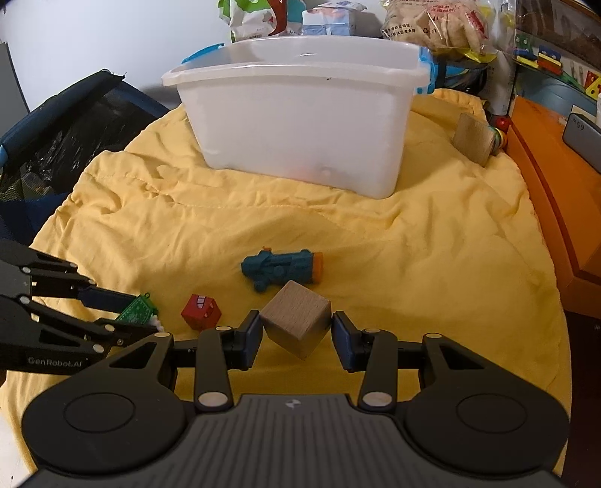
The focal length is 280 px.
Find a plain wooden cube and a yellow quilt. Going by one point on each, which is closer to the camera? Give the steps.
Plain wooden cube: pixel (297, 317), depth: about 13.6 cm
Yellow quilt: pixel (449, 256), depth: about 21.0 cm
Comparison: 13.6 < 21.0
Closer to the camera: plain wooden cube
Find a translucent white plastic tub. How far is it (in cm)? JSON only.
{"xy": [316, 109], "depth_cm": 22.2}
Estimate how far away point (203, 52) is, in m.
0.28
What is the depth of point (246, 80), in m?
0.22
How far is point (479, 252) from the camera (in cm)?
20.4
